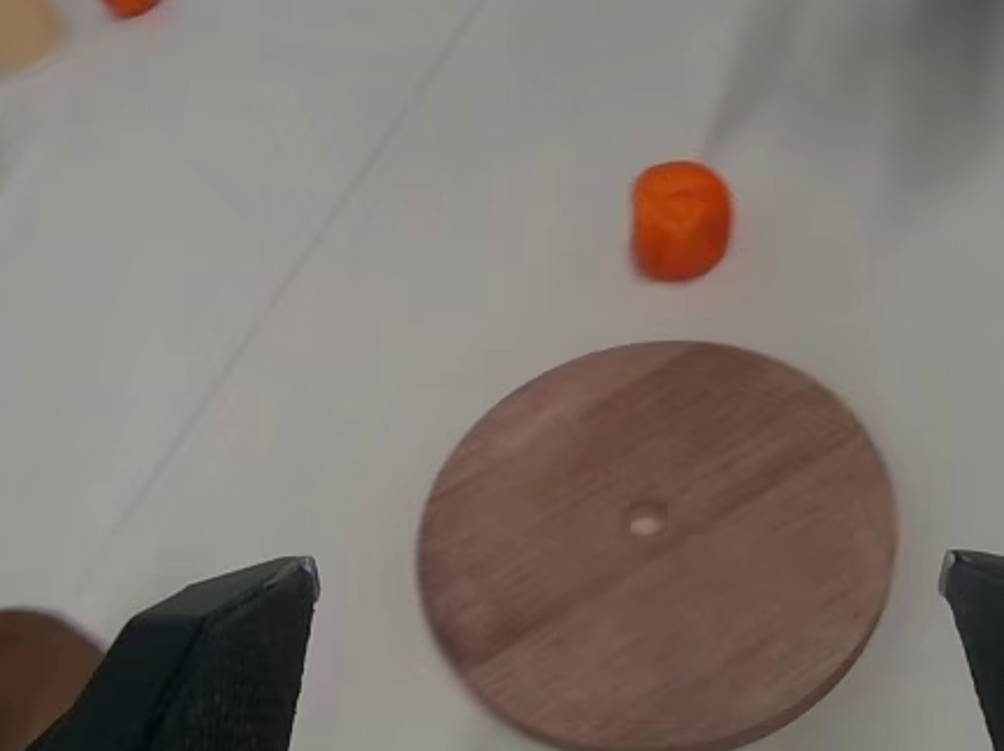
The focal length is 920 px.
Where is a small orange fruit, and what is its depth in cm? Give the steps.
Position in the image: (682, 198)
Opposite edges: (682, 161), (682, 279)
Apparent size = 279 - 161 = 118 px
Physical size ~ 4.3 cm
Distance = focal length * physical size / apparent size = 920 * 4.3 / 118 = 33.5 cm
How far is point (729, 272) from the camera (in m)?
0.344
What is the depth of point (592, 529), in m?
0.281
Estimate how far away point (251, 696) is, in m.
0.083
